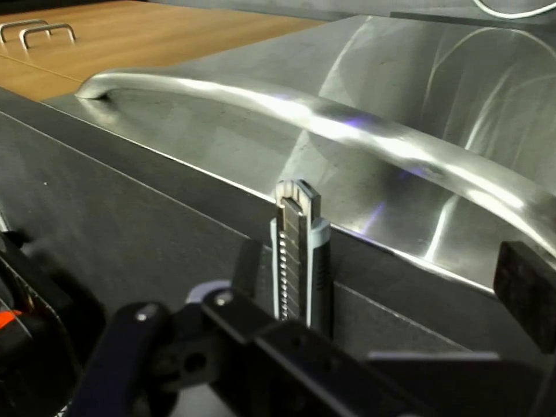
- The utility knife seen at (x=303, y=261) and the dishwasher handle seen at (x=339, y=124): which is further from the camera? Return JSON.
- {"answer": "dishwasher handle"}
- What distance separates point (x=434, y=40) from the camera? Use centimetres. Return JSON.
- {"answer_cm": 74.5}
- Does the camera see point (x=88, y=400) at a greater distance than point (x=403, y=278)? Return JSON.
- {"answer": false}
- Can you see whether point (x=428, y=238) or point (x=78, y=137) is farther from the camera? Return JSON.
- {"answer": "point (x=78, y=137)"}
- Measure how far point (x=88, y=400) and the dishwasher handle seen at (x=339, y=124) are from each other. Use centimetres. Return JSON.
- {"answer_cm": 23.4}
